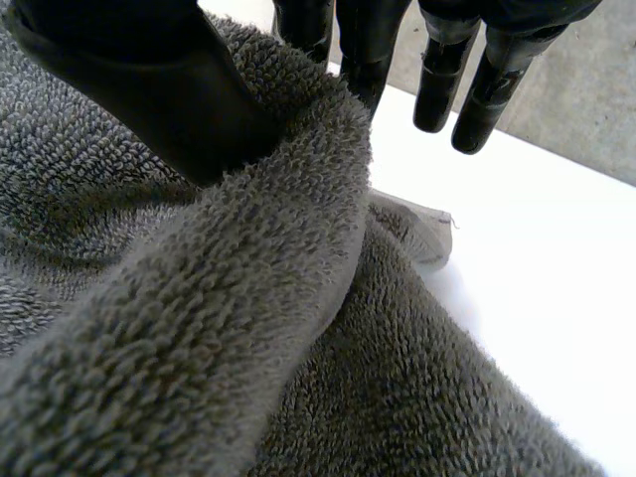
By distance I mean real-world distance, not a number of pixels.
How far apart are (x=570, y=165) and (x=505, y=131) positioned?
11.8 centimetres

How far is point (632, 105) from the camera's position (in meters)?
0.496

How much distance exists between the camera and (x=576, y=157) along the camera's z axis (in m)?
0.551

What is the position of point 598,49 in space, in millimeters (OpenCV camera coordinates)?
(371, -243, 506)

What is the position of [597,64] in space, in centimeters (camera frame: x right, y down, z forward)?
(37.3, -22.5, 51.1)

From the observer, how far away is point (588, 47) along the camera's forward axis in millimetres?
512

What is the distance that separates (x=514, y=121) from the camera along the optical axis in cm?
59.7

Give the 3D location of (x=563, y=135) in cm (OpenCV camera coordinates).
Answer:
(35.7, -14.3, 55.5)

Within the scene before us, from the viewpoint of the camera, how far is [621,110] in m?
0.505

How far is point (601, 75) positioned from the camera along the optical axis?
0.510 meters

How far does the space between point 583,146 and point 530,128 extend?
0.076 m

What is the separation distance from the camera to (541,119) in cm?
57.1

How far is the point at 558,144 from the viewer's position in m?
0.563

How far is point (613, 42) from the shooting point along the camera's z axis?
1.622 feet
